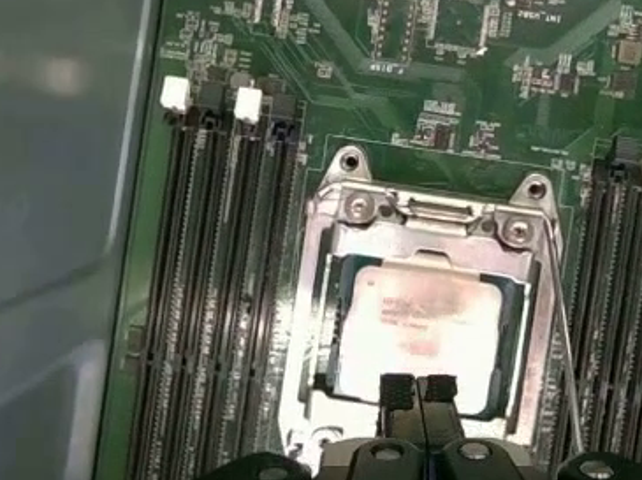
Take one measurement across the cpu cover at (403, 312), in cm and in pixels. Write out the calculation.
True size ≈ 7.6 cm
Edge pixels: (295, 298), (552, 333)
Size in the image = sqrt((552 - 295)^2 + (333 - 298)^2) = 259 px
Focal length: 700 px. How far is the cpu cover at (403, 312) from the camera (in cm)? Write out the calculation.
Depth = focal length * true size / size in the image = 700 * 7.6 / 259 = 20.5 cm
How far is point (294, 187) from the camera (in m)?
0.207
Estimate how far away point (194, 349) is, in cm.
20.5
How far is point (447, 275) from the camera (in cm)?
20.0
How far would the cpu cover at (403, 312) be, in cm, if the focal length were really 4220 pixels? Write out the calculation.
Depth = focal length * true size / size in the image = 4220 * 7.6 / 259 = 123.8 cm
